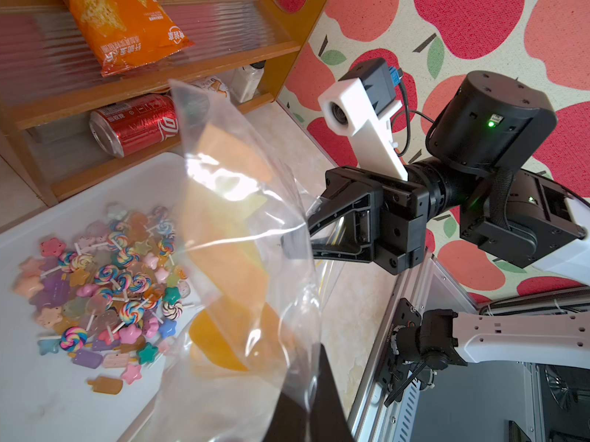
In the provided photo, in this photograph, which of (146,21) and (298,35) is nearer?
(146,21)

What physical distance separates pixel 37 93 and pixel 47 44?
0.063m

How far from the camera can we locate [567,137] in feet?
1.436

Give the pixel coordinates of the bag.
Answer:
(244, 244)

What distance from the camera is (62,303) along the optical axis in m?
0.313

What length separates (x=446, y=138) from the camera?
0.203m

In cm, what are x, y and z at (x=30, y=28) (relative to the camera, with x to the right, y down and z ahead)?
(-27.7, -19.0, 26.5)

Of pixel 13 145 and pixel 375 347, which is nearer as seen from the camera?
pixel 13 145

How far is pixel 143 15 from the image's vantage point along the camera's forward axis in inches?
11.85

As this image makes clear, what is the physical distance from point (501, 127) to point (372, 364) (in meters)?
0.463

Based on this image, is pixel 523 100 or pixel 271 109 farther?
pixel 271 109

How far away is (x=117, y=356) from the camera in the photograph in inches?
12.69

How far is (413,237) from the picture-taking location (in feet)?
0.631

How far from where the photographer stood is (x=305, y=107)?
2.329 ft

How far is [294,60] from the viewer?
534mm

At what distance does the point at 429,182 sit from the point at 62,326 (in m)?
0.430

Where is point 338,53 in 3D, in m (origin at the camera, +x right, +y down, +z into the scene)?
(0.104, -0.375, 0.581)

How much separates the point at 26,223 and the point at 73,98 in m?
0.177
